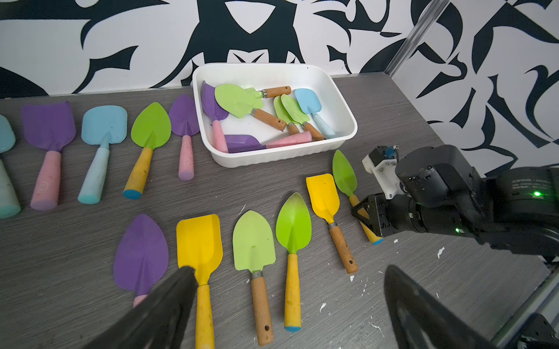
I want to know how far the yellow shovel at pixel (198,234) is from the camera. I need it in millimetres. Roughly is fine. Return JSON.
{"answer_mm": 323}
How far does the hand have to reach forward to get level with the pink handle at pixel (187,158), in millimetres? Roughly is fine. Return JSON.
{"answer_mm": 279}
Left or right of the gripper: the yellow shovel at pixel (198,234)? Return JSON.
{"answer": "left"}
